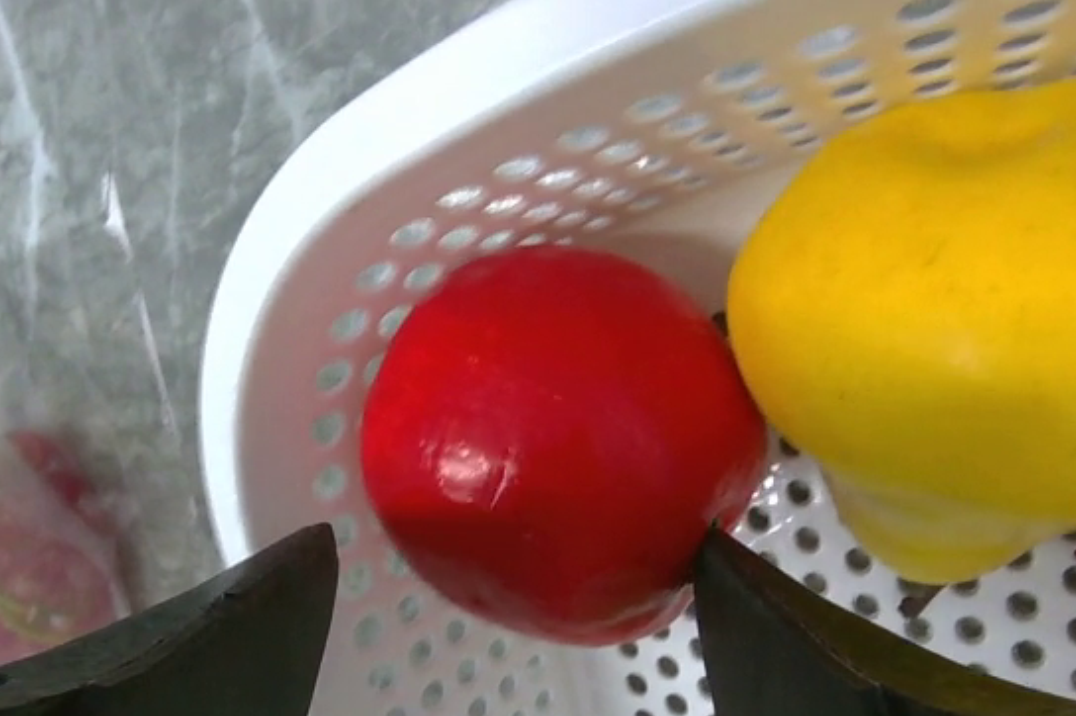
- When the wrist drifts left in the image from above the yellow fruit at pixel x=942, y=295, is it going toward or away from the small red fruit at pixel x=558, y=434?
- Toward.
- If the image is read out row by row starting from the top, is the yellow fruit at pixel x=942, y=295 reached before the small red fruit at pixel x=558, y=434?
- Yes.
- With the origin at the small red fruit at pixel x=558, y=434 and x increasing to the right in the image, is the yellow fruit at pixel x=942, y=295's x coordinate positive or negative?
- Positive.
